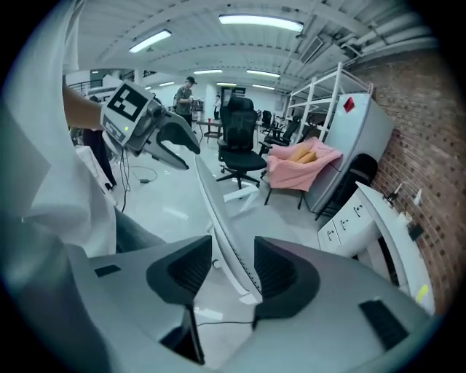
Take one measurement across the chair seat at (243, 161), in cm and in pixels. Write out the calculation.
Real size ≈ 51.5 cm
Opposite edges: (223, 161), (265, 161)
Size in pixels = 265 - 223 = 42 px
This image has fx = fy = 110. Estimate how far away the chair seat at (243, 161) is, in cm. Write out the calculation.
Distance from the camera = focal length × real size / size in pixels = 110 × 51.5 / 42 = 134.9 cm
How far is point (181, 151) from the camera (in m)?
2.33
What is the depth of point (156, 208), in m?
1.10
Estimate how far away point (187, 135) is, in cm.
21.5
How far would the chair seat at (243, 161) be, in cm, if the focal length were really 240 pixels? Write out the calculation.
Distance from the camera = focal length × real size / size in pixels = 240 × 51.5 / 42 = 294.3 cm
